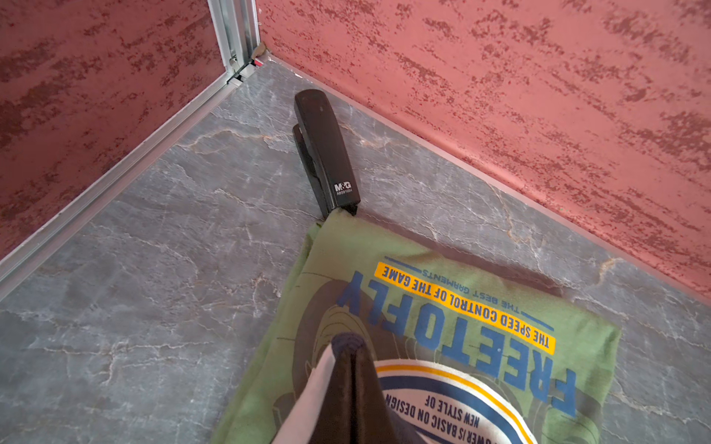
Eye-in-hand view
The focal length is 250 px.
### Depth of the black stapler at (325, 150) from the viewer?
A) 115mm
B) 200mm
B

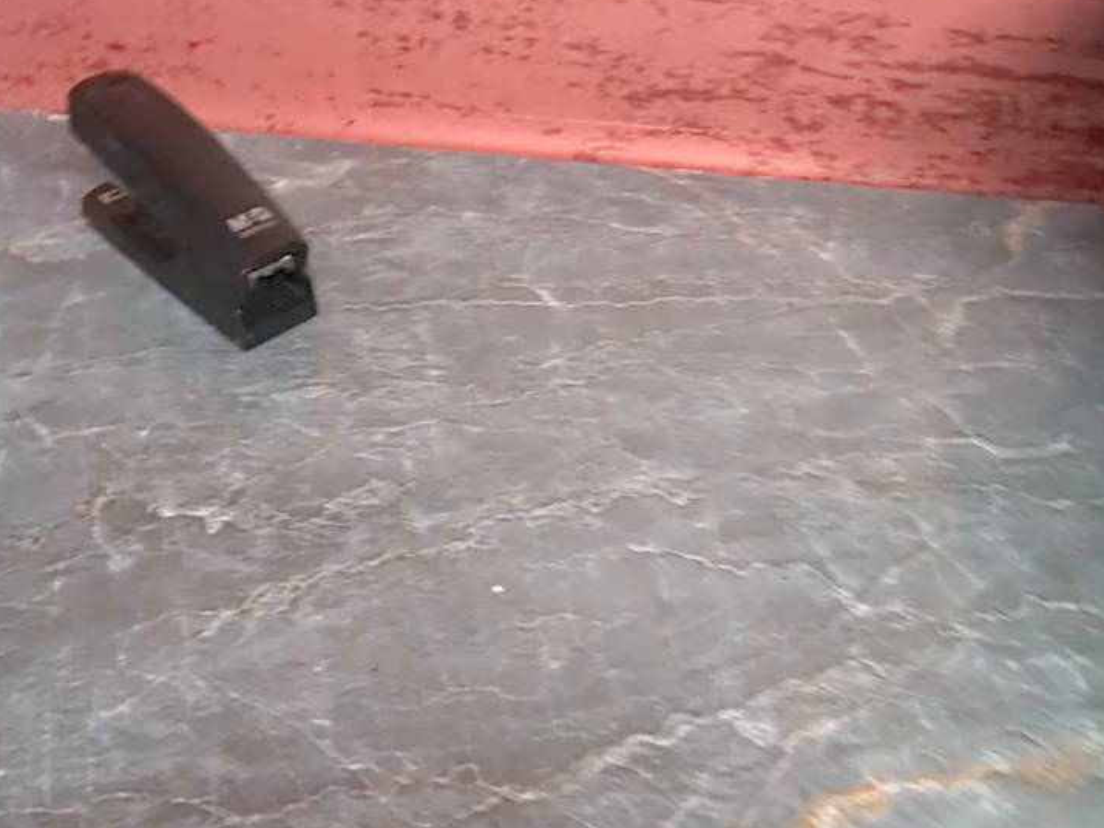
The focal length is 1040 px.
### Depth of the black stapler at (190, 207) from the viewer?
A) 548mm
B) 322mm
B

